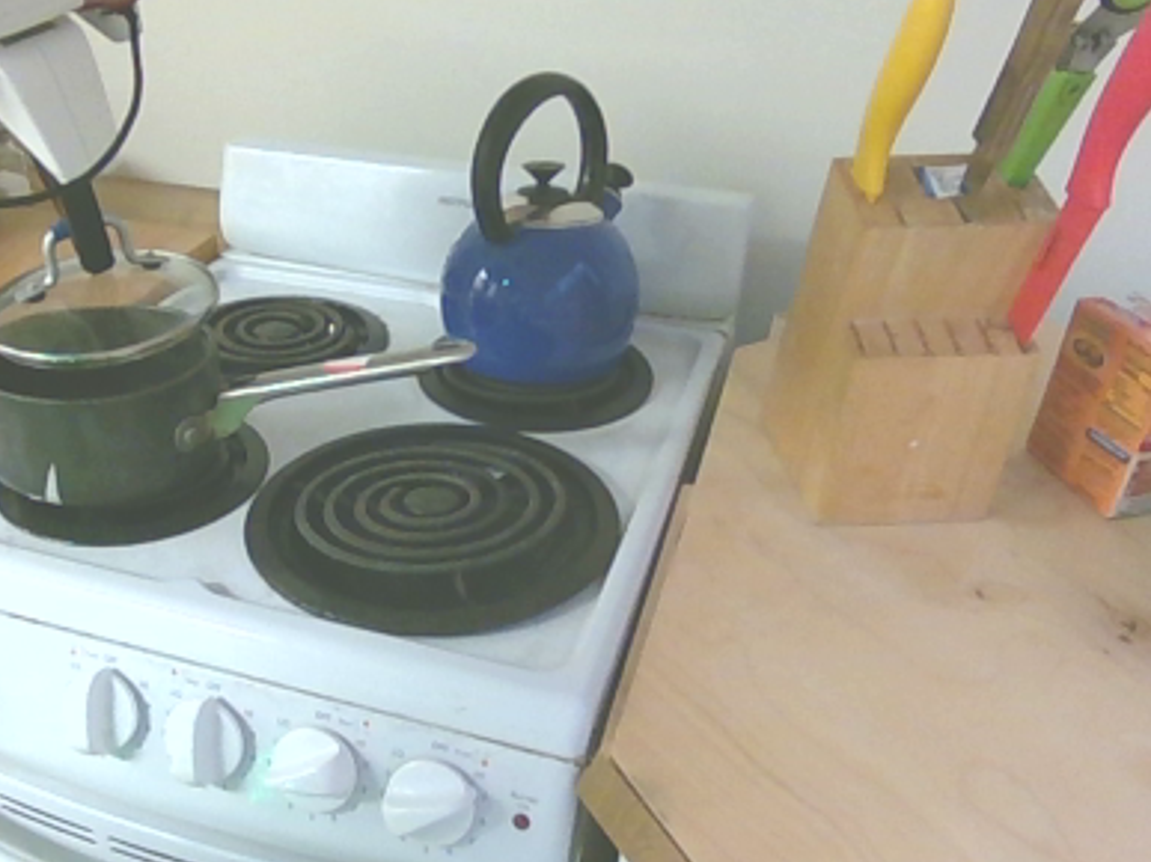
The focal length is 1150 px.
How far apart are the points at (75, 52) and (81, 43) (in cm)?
0.6
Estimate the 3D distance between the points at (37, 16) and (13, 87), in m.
0.036
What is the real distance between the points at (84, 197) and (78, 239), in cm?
2.8
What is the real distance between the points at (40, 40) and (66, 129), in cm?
4.3
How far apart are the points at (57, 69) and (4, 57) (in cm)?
2.5
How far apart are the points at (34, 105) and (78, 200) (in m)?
0.122
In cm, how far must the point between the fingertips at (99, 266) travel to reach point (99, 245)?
2.1
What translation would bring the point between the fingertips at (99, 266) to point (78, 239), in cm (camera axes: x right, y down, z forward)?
-0.5, -1.1, -2.9
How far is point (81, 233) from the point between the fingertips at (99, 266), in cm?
3.4
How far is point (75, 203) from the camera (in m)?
0.699
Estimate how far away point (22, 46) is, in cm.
57.2
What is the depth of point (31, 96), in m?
0.577
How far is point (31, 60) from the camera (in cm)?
57.3
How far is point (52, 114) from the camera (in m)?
0.585
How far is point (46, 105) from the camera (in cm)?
58.1
